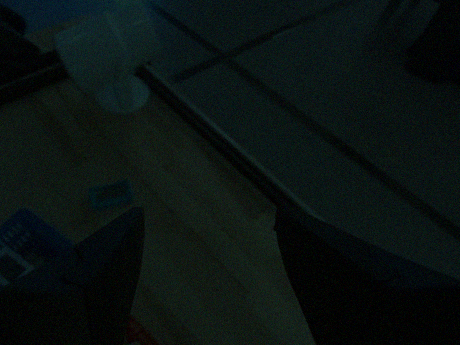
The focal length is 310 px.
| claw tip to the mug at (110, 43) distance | 44.5 cm |
